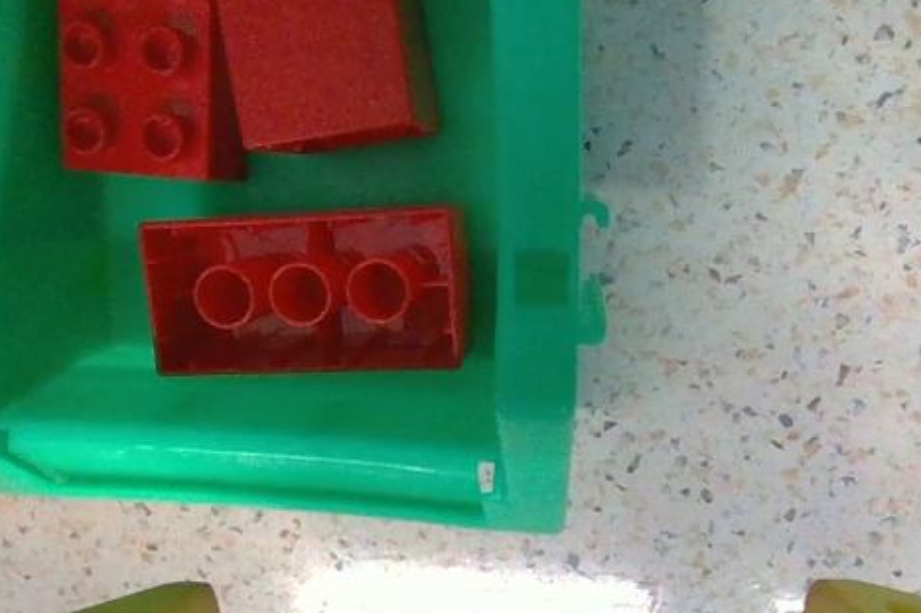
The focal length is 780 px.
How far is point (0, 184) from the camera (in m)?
0.140
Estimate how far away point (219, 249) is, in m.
0.157
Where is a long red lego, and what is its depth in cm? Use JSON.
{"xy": [334, 288], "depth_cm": 15.2}
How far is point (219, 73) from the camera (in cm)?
15.2
